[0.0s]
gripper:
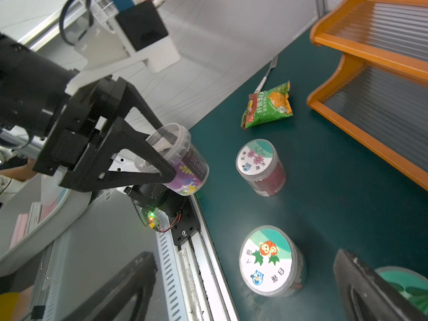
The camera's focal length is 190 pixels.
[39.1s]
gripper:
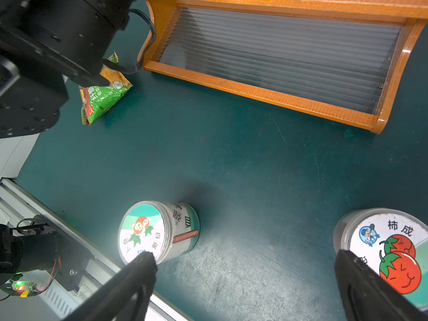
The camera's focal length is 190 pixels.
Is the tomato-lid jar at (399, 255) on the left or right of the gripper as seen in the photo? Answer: right
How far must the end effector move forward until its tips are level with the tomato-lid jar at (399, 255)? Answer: 6.0 cm
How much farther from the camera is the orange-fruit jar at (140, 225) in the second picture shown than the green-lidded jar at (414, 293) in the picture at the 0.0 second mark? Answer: 7.0 cm
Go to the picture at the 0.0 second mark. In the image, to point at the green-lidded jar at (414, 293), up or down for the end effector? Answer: down
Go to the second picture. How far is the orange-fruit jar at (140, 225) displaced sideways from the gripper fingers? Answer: left by 14.4 cm
